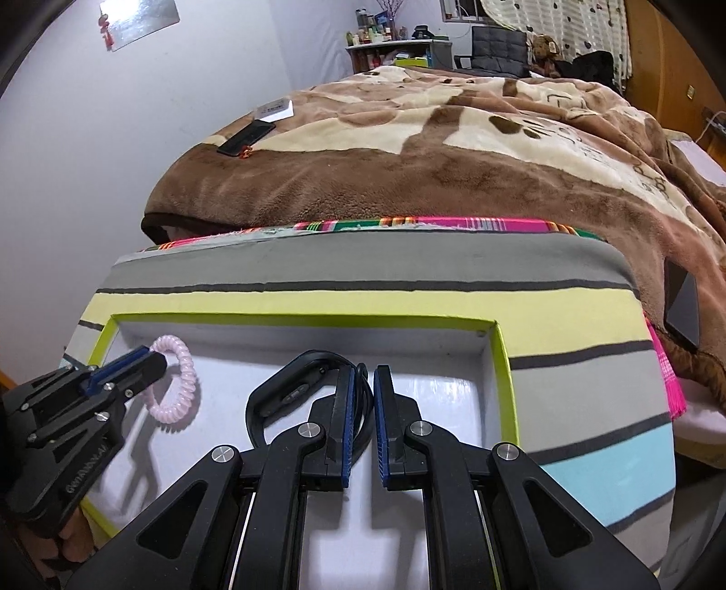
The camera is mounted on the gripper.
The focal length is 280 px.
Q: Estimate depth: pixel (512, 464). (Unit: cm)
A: 5.5 cm
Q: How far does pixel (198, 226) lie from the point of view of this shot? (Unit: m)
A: 0.504 m
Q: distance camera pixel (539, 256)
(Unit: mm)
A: 164 mm
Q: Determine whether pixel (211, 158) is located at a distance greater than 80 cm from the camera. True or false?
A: False
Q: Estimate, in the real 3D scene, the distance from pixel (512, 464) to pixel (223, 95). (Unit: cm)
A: 174.2 cm
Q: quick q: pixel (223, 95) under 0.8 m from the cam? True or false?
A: False
